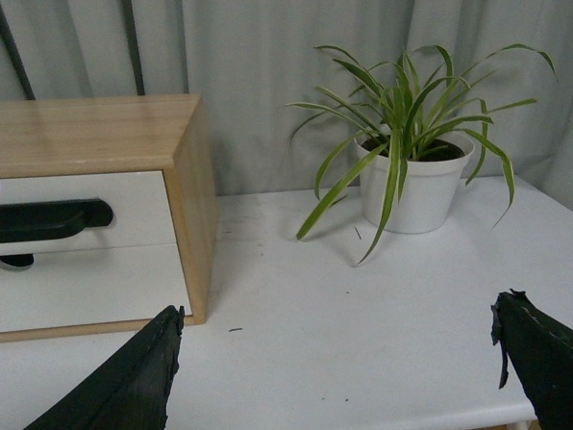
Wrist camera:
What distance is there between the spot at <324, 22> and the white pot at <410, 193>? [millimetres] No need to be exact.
292 millimetres
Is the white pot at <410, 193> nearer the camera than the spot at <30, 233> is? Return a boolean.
False
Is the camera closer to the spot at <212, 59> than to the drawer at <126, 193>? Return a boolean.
False
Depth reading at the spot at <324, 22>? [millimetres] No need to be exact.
587 millimetres
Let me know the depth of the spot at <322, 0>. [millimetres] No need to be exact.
571 millimetres
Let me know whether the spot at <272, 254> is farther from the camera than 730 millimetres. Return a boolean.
False
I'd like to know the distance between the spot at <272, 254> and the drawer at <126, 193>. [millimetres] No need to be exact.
266 millimetres
